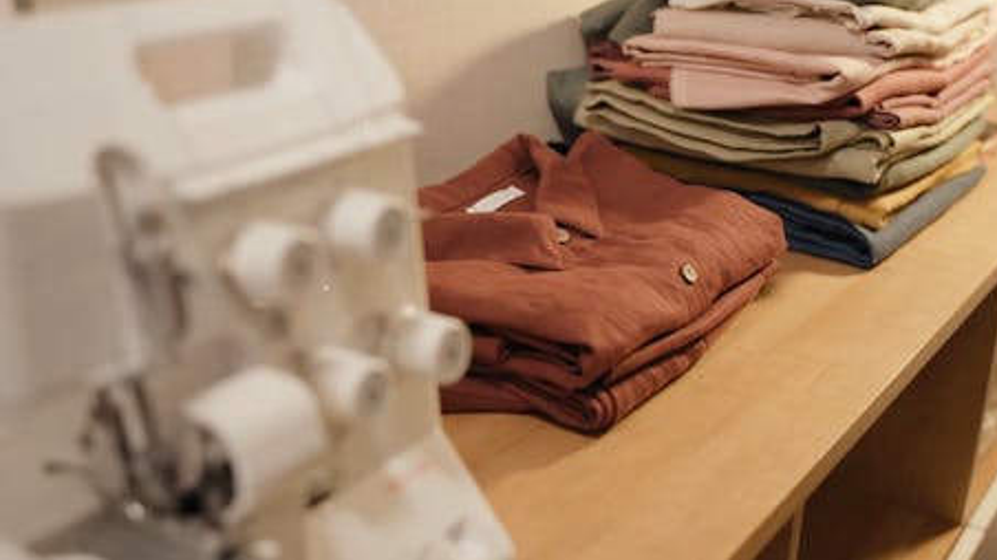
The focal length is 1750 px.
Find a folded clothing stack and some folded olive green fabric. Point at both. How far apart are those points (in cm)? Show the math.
Folded clothing stack: at (587, 278), depth: about 127.9 cm
Folded olive green fabric: at (801, 190), depth: about 153.1 cm
Difference across the image: about 20.6 cm
Depth difference = 153.1 - 127.9 = 25.2 cm
Distance = sqrt(difference across the image^2 + depth difference^2) = sqrt(20.6^2 + 25.2^2) = 32.5 cm
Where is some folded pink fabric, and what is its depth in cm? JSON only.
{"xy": [770, 71], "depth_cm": 149.9}
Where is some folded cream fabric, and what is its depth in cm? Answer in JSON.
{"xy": [823, 31], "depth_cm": 149.3}
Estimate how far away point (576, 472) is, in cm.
119.4
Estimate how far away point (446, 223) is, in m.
1.357
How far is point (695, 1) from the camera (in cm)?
155.1
